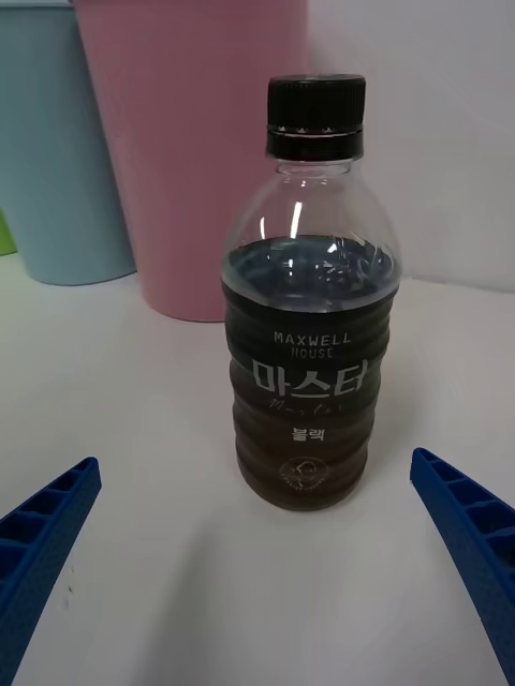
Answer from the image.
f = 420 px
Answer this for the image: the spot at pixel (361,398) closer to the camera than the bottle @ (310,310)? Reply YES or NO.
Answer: NO
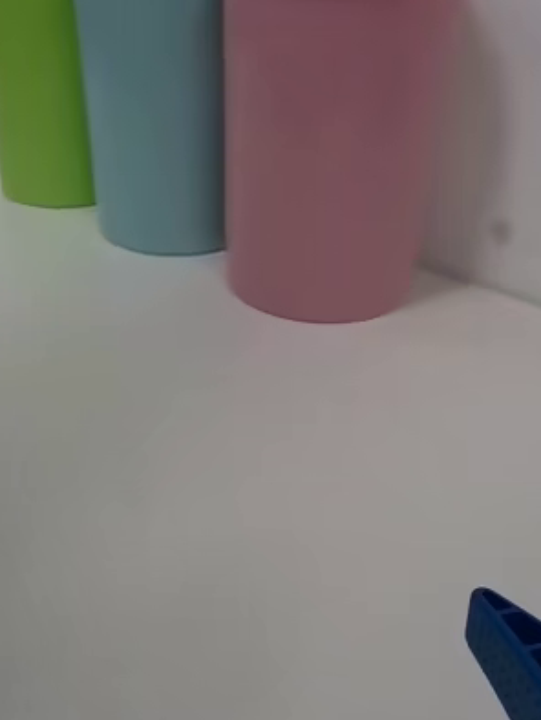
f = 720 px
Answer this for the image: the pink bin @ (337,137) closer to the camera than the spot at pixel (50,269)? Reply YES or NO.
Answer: YES
